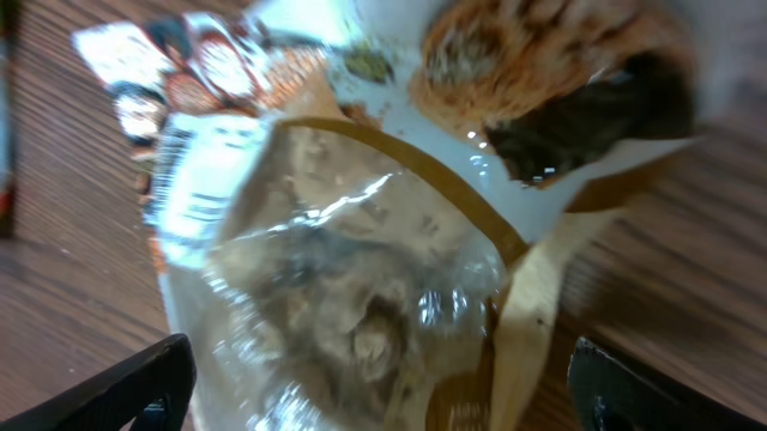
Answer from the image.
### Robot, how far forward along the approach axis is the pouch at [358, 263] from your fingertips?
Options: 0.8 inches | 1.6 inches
0.8 inches

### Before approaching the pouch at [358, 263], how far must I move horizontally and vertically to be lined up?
left 0.2 inches and up 0.5 inches

